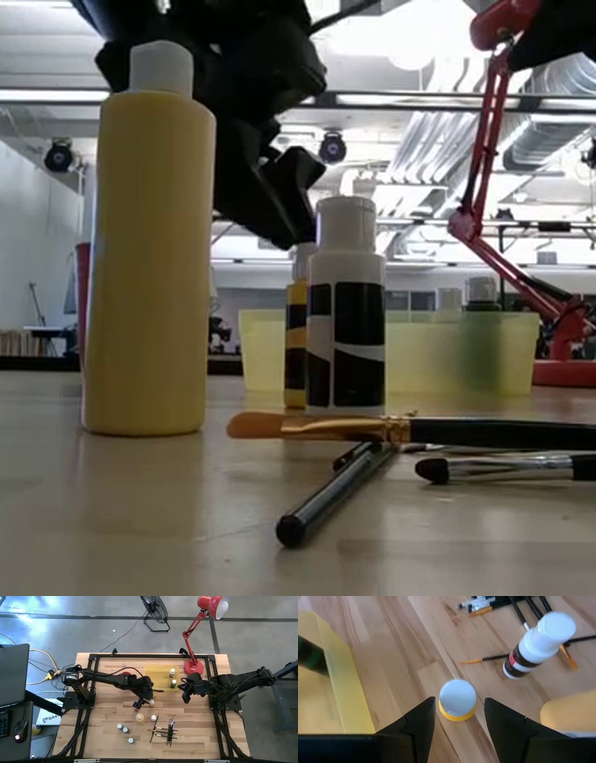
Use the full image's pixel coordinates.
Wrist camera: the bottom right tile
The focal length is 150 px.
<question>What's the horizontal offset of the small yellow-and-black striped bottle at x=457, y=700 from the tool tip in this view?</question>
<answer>left by 0.3 centimetres</answer>
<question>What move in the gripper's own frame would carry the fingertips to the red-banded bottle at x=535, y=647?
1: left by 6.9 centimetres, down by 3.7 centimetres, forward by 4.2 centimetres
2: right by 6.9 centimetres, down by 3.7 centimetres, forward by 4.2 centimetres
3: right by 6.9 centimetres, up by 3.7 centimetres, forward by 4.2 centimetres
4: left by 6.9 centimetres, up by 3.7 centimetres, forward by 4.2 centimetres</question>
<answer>3</answer>
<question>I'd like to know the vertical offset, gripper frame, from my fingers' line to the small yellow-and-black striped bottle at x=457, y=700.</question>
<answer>up by 0.5 centimetres</answer>
